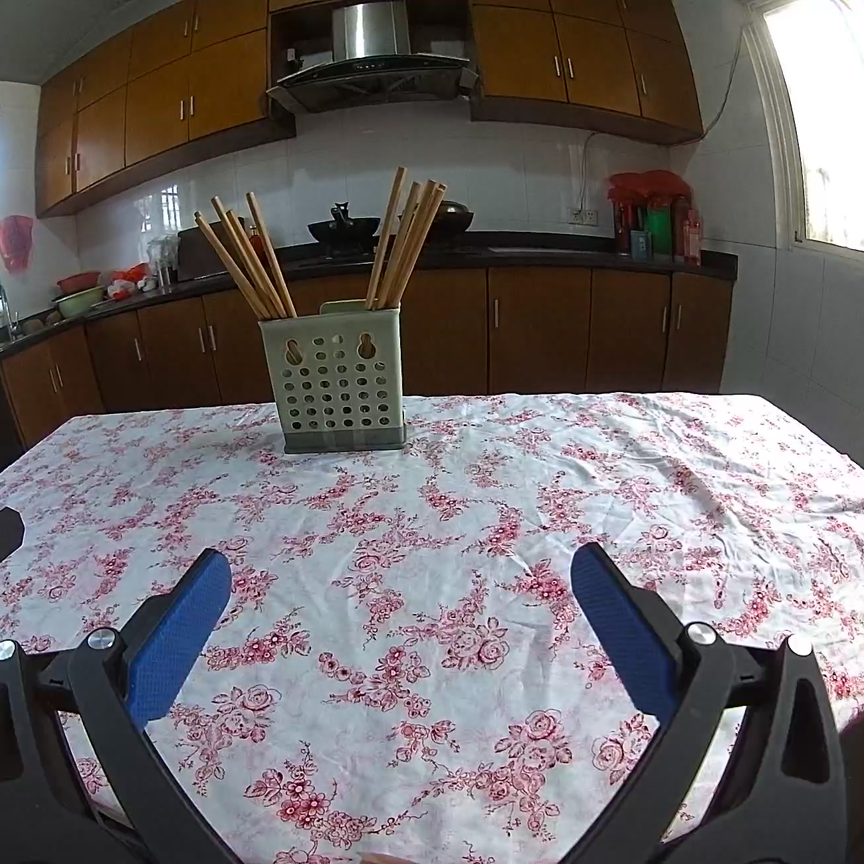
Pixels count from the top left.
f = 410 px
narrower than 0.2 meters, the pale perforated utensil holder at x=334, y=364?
yes
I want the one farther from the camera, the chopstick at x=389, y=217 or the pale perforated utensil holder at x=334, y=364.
the pale perforated utensil holder
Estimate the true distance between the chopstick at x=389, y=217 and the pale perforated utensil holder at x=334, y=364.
146 millimeters
